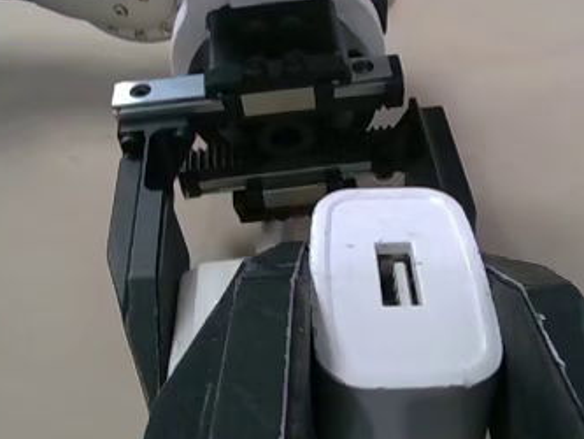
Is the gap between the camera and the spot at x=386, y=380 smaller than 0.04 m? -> nope
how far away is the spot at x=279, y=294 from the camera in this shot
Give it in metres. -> about 0.078 m
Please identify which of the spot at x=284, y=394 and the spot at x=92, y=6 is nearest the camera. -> the spot at x=284, y=394
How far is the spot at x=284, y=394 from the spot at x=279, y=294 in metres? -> about 0.017 m
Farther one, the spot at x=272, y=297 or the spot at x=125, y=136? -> the spot at x=125, y=136
